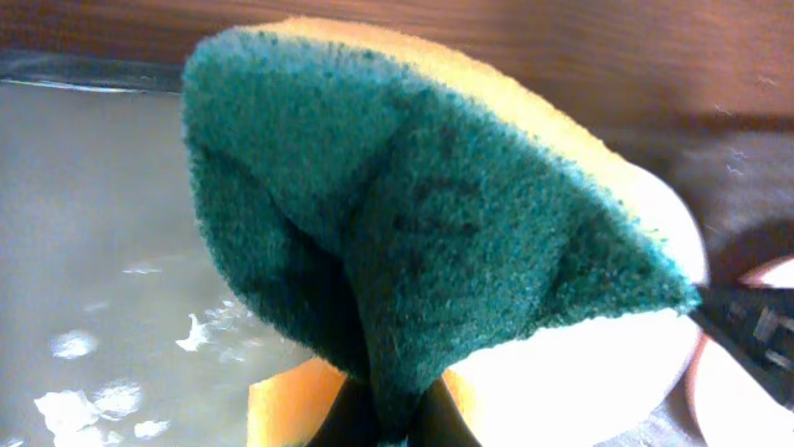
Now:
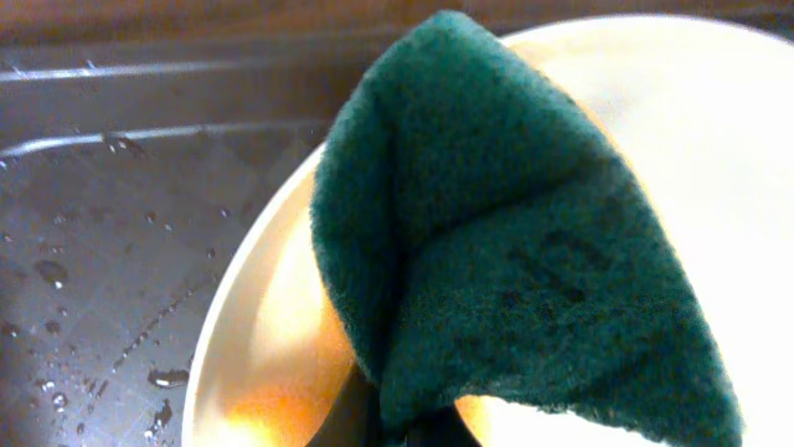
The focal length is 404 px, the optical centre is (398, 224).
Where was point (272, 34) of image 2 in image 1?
[509, 60]
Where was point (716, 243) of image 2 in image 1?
[653, 183]
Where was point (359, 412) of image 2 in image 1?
on the gripper
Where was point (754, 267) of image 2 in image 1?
[666, 196]
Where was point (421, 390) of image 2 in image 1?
on the gripper
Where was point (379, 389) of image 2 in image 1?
on the gripper
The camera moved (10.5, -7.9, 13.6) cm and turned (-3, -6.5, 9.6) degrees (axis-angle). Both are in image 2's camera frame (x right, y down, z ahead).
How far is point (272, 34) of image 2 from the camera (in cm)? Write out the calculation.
Same point in image 1: (509, 60)
Lens distortion: small
With the camera's turn undone = (509, 60) rotated by (3, 6.5, -9.6) degrees = (530, 7)
Parallax in x = 530 - 272 = 258 px
Pixels from centre = 530 - 398 = 132 px
Depth = (focal length * move right - pixels from centre * move ahead) / parallax = (404 * 10.5 - 132 * 13.6) / 258 = (4242 - 1795.2) / 258 = 2446.8 / 258 = 9.5 cm
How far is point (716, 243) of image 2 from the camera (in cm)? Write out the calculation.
Same point in image 1: (653, 183)
Lens distortion: small
With the camera's turn undone = (653, 183) rotated by (3, 6.5, -9.6) degrees = (712, 107)
Parallax in y = 107 - 243 = -136 px
Pixels from centre = 107 - 224 = -117 px
Depth = (focal length * move down - pixels from centre * move ahead) / parallax = (404 * (-7.9) - (-117) * 13.6) / (-136) = (-3191.6 - (-1591.2)) / (-136) = -1600.4 / (-136) = 11.8 cm
